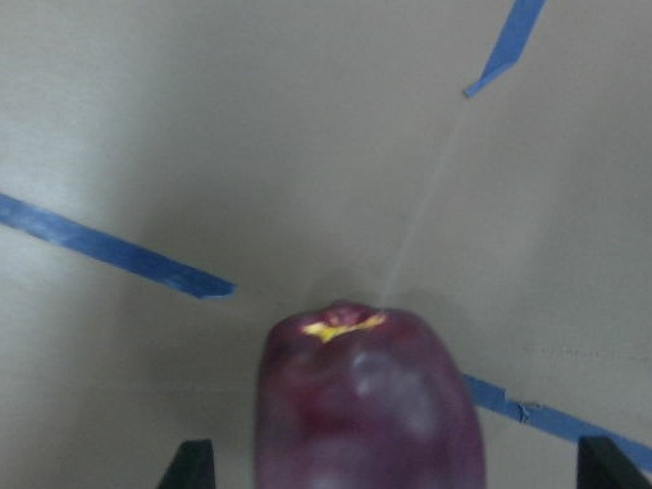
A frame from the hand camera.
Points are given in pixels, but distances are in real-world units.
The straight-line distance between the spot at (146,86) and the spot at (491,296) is fourteen centimetres.
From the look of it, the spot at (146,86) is twenty-one centimetres from the camera.
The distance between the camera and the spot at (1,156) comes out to twenty-one centimetres.
